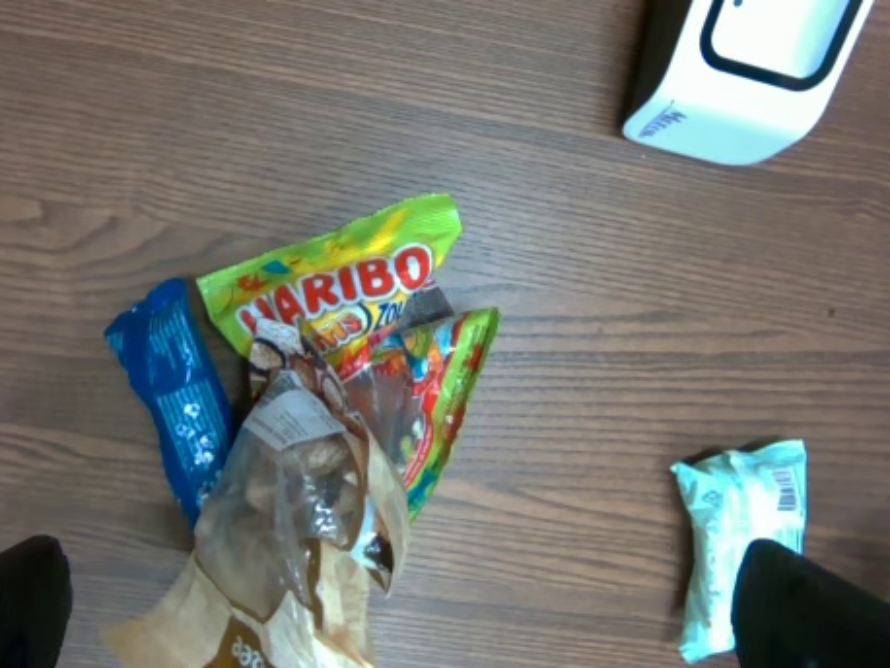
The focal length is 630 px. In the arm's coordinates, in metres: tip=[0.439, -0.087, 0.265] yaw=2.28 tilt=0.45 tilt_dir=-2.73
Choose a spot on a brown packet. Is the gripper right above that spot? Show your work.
Brown packet: pixel (255, 632)
Spot straight below the gripper: (332, 411)
Error right in the image ~ -0.033 m
Error up in the image ~ -0.093 m
Image right, in the arm's axes = (cos(yaw), sin(yaw)) = (cos(2.28), sin(2.28)) = (-0.651, 0.759)
Image up, in the arm's axes = (-sin(yaw), cos(yaw)) = (-0.759, -0.651)
Move = error right * image right + error up * image up = -0.033 * (-0.651, 0.759) + (-0.093) * (-0.759, -0.651) = (0.092, 0.035) m
Goal = tip + move = (0.439, -0.087) + (0.092, 0.035) = (0.531, -0.052) m
Length of the move = sqrt(0.092**2 + 0.035**2) = 0.098 m
Lined up (within 0.02 m)? 0.098 >= 0.02, so no
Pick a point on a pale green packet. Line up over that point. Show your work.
Pale green packet: pixel (743, 486)
Spot straight below the gripper: (332, 411)
Error right in the image ~ 0.236 m
Error up in the image ~ -0.050 m
Image right, in the arm's axes = (cos(yaw), sin(yaw)) = (cos(2.28), sin(2.28)) = (-0.651, 0.759)
Image up, in the arm's axes = (-sin(yaw), cos(yaw)) = (-0.759, -0.651)
Move = error right * image right + error up * image up = 0.236 * (-0.651, 0.759) + (-0.050) * (-0.759, -0.651) = (-0.116, 0.212) m
Goal = tip + move = (0.439, -0.087) + (-0.116, 0.212) = (0.323, 0.125) m
Length of the move = sqrt((-0.116)**2 + 0.212**2) = 0.242 m
Lined up already (within 0.02 m)? 0.242 >= 0.02, so no
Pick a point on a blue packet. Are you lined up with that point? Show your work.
Blue packet: pixel (154, 340)
Spot straight below the gripper: (332, 411)
Error right in the image ~ -0.085 m
Error up in the image ~ 0.032 m
Image right, in the arm's axes = (cos(yaw), sin(yaw)) = (cos(2.28), sin(2.28)) = (-0.651, 0.759)
Image up, in the arm's axes = (-sin(yaw), cos(yaw)) = (-0.759, -0.651)
Move = error right * image right + error up * image up = -0.085 * (-0.651, 0.759) + 0.032 * (-0.759, -0.651) = (0.031, -0.085) m
Goal = tip + move = (0.439, -0.087) + (0.031, -0.085) = (0.470, -0.172) m
Length of the move = sqrt(0.031**2 + (-0.085)**2) = 0.090 m
Lined up (within 0.02 m)? 0.090 >= 0.02, so no
